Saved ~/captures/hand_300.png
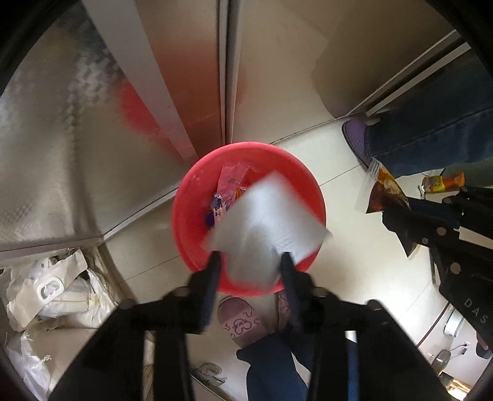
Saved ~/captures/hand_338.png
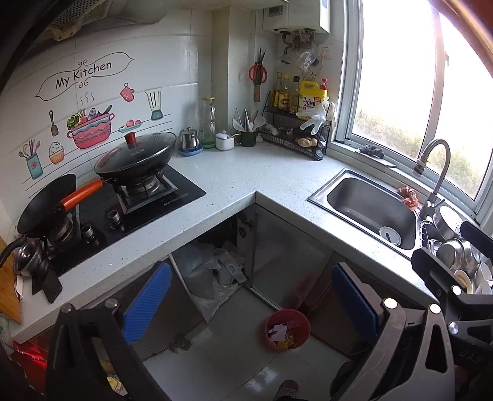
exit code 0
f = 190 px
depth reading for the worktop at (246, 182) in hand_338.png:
0.689 m
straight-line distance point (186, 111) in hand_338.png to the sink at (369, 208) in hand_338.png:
1.069 m
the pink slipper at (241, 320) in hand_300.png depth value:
0.437 m
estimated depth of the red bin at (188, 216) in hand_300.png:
0.273 m
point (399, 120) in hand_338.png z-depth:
0.672 m
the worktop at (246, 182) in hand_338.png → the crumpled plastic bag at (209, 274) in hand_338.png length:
0.504 m
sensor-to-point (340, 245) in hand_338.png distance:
0.483 m
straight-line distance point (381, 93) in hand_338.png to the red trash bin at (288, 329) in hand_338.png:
1.362 m
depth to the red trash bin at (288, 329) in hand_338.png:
0.857 m
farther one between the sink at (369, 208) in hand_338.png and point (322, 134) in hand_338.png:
point (322, 134) in hand_338.png
